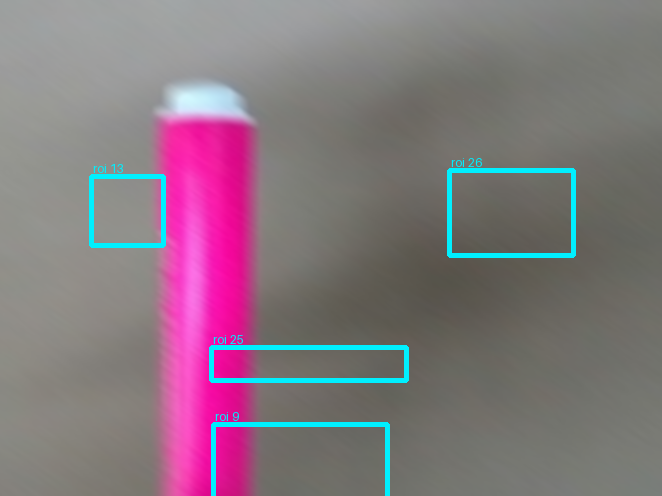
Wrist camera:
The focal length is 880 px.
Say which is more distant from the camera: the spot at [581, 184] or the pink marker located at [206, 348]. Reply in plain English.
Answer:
Farther: the spot at [581, 184]
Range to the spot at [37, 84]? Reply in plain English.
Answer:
It's 31.2 cm away.
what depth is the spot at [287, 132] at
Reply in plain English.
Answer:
I'd say 31.7 cm.
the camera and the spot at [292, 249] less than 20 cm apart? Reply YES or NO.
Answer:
NO
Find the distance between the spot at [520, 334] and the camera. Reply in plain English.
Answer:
Its depth is about 34.1 cm.
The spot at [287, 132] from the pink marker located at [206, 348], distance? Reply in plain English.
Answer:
I get 18.4 cm.
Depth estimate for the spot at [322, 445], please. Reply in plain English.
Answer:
The camera is 35.8 cm from the spot at [322, 445].
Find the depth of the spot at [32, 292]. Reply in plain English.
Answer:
Approximately 33.9 cm.
